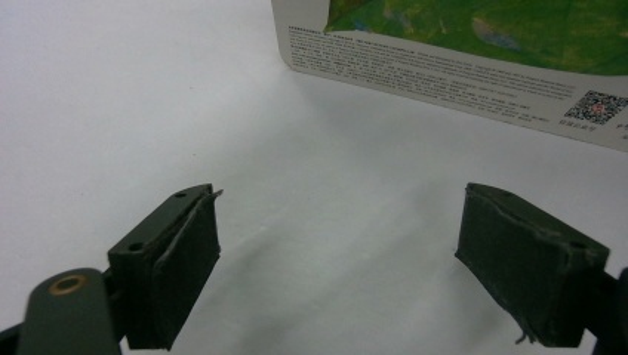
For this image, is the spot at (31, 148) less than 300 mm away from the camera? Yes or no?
yes
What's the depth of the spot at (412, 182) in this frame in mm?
132 mm
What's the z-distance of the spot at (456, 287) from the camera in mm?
111 mm
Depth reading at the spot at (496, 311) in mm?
107 mm
